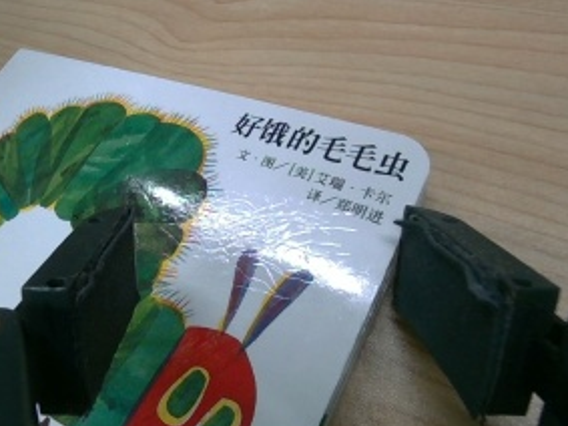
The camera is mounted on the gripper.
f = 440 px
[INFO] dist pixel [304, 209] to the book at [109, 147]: 3.1 inches.
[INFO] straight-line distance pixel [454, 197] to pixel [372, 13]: 3.1 inches.
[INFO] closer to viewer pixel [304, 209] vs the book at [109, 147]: Pixel [304, 209].
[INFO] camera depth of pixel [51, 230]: 4.8 inches.
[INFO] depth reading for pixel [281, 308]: 3.5 inches.
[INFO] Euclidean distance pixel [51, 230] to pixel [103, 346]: 2.6 inches.
